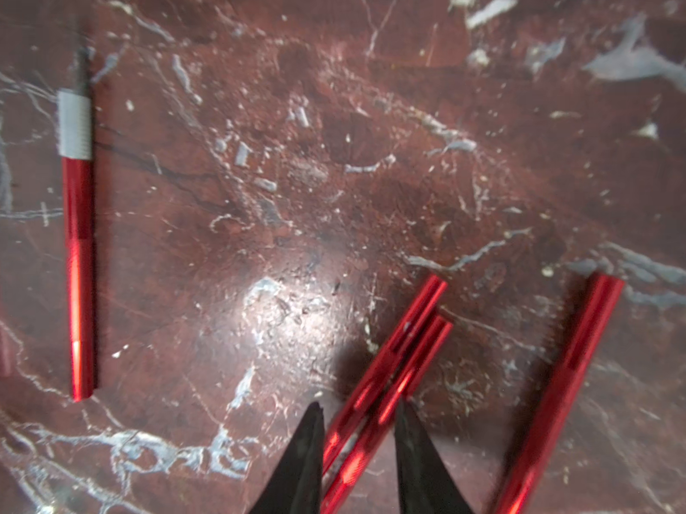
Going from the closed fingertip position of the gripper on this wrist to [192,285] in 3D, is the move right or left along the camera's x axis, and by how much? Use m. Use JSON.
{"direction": "left", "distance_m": 0.062}

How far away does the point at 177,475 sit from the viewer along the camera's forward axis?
13.4 cm

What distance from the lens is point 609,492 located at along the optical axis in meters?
0.093

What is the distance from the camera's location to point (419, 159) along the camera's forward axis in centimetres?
8.6

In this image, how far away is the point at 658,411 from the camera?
0.085m

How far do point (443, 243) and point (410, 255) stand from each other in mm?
11

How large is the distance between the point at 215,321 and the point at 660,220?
0.145 metres

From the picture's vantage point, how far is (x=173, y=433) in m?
0.130

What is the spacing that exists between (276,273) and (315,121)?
0.162ft

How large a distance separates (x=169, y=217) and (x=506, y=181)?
115 mm

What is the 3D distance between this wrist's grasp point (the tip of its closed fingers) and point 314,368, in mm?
23

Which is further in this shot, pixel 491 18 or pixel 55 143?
pixel 55 143

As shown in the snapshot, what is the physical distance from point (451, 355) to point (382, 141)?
0.227ft

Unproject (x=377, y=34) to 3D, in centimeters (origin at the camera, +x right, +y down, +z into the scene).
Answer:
(1.0, -6.0, 8.2)

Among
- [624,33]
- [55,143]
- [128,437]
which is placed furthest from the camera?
[128,437]

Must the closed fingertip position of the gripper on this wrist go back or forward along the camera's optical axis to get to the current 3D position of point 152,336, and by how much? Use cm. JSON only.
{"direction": "forward", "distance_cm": 2.6}

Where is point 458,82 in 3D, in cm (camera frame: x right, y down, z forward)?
(3.3, -4.6, 8.0)

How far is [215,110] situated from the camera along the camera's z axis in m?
0.097

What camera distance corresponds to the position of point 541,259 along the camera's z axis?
0.276ft

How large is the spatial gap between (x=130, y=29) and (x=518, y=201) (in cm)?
13.4

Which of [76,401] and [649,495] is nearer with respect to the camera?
[649,495]

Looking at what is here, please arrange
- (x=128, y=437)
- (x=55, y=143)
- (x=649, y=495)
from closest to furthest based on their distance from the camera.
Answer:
(x=649, y=495) < (x=55, y=143) < (x=128, y=437)

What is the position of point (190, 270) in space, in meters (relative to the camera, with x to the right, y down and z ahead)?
(-0.057, 0.004, 0.112)

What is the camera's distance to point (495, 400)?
9.6cm

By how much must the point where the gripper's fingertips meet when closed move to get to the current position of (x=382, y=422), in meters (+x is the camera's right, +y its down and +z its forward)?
(0.009, 0.005, 0.007)

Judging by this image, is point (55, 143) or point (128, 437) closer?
point (55, 143)

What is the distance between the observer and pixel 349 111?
3.46 inches
